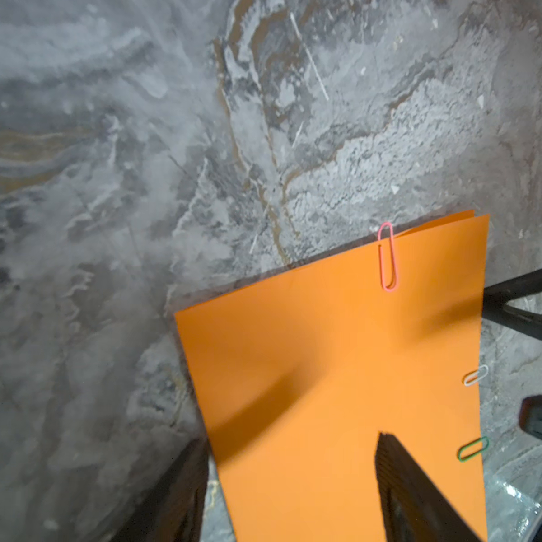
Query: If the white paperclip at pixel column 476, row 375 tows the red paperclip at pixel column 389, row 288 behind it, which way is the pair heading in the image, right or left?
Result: right
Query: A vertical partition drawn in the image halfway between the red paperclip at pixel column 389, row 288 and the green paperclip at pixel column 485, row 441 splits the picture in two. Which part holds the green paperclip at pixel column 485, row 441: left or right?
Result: right
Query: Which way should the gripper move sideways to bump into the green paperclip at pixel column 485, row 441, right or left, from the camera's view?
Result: right
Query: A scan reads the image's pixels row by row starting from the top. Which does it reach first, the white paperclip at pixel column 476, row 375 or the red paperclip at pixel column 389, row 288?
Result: the red paperclip
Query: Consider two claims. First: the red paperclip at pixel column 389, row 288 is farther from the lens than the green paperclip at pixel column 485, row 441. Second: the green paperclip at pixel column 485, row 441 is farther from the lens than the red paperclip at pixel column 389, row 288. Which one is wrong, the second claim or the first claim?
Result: the first claim
